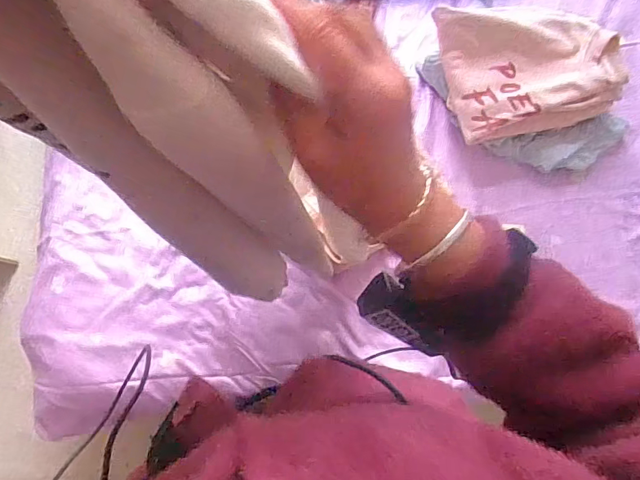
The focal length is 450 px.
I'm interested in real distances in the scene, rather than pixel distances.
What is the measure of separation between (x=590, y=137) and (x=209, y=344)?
2.579 ft

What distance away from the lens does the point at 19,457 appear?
4.629 ft

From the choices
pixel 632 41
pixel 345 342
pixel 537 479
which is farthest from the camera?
pixel 632 41

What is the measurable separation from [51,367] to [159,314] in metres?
0.205

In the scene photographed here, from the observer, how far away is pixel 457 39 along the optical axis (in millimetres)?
807

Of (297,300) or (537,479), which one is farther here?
(297,300)

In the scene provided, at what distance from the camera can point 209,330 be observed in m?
0.789

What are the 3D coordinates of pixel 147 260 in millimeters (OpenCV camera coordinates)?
(-310, 36, 819)

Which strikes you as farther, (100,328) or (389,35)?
(389,35)

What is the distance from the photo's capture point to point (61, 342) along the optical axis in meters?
0.801

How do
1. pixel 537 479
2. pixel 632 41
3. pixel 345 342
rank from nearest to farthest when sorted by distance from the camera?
pixel 537 479
pixel 345 342
pixel 632 41

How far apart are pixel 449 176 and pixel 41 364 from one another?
2.724 ft

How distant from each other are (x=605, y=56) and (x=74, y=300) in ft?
3.426

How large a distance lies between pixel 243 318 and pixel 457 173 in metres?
0.484

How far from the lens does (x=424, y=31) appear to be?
37.38 inches

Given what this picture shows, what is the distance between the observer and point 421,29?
0.953 meters

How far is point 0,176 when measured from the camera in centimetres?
144.9

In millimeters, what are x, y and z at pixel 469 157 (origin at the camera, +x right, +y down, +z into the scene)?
(285, -157, 852)

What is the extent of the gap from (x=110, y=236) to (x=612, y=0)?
1.110 metres

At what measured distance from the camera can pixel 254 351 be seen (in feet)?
2.576

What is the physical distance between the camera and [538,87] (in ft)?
2.573

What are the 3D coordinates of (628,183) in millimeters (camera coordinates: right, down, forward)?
(609, -112, 876)

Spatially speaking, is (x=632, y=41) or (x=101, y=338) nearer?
(x=101, y=338)
